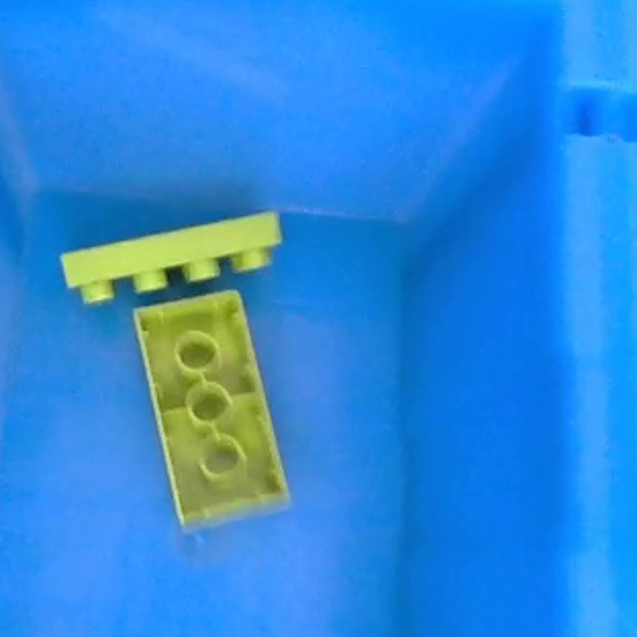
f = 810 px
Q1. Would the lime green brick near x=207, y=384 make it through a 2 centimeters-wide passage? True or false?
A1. False

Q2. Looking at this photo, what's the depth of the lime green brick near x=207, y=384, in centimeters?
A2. Approx. 23.1 centimeters

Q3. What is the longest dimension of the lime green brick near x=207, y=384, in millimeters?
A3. Approx. 64 millimeters

